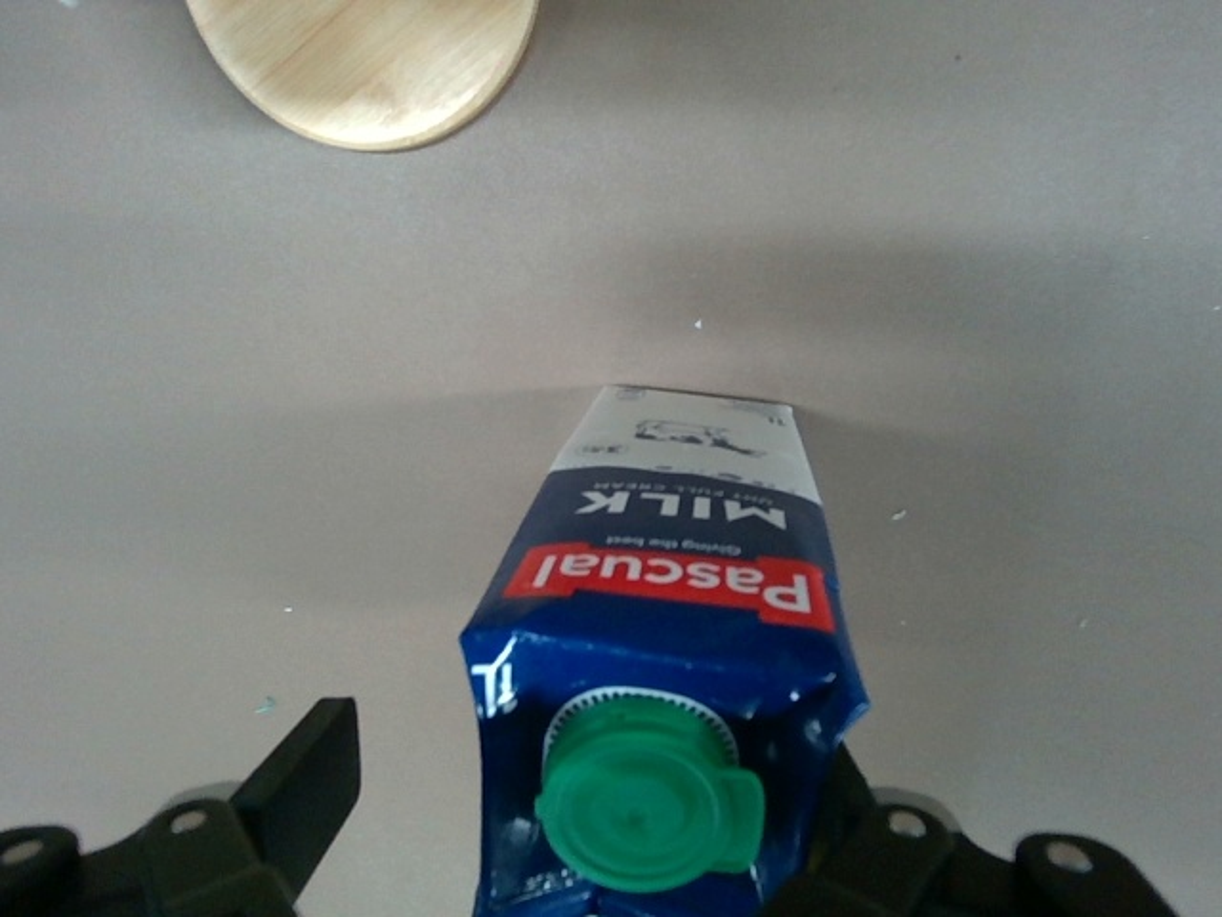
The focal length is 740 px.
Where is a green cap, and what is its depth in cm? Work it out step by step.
Location: (646, 807)
Endpoints: (540, 819), (742, 768)
Size in the image = √((742 − 540)² + (819 − 768)²) = 208 px
Actual size ≈ 3.4 cm
Distance = focal length × actual size ÷ size in the image = 740 × 3.4 ÷ 208 = 12.1 cm
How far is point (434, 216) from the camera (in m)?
0.281
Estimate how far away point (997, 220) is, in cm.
26.7
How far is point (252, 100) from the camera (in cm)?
26.2
